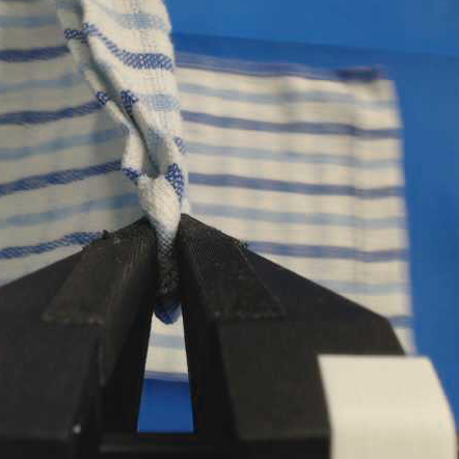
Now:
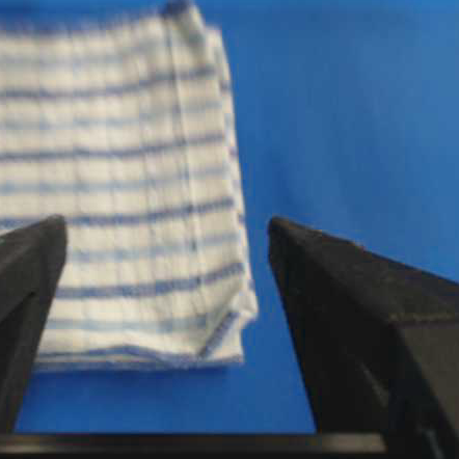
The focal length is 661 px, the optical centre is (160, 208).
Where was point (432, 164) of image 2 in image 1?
out of view
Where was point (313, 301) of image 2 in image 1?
on the gripper
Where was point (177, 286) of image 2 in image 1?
hidden
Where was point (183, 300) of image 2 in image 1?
hidden
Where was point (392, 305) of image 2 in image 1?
on the gripper
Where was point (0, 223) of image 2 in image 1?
hidden
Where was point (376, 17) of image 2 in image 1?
out of view
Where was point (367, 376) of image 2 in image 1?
on the gripper
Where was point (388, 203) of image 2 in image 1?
out of view
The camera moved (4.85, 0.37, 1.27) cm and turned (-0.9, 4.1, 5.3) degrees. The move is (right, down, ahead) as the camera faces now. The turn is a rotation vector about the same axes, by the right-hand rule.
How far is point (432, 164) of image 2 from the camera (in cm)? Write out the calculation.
Match in image 1: out of view, so can't triangulate
Estimated depth ~ 27.7 cm
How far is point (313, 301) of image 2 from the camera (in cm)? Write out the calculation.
Match in image 1: it moves with the camera, so can't triangulate
Estimated depth ~ 13.0 cm
